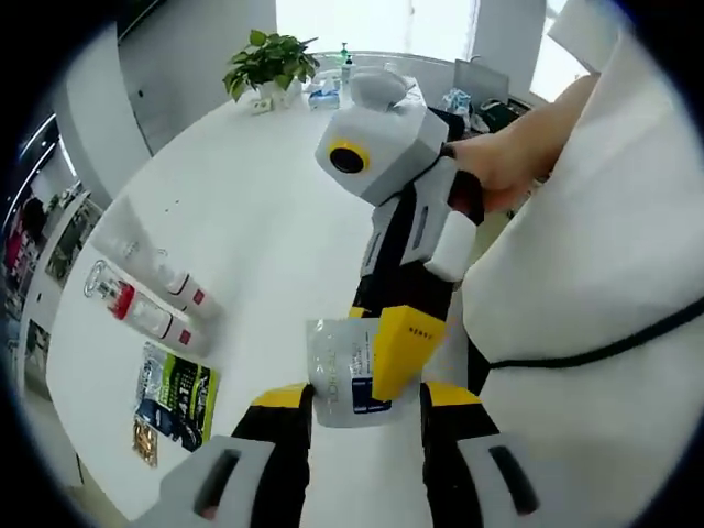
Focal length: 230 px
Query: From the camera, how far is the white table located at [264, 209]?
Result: 35.7 cm.
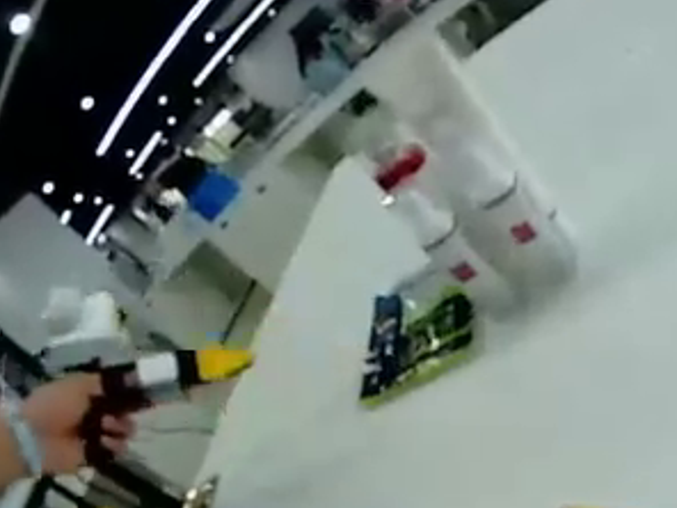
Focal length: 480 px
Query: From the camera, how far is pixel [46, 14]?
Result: 276.8 cm.
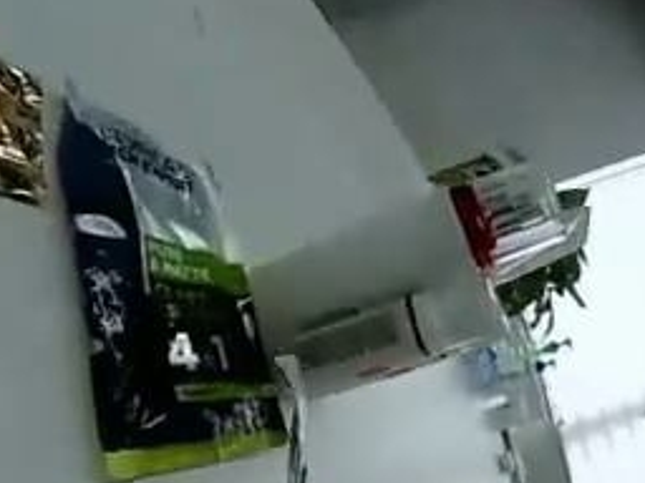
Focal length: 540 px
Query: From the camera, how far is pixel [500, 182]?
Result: 24.2 cm.
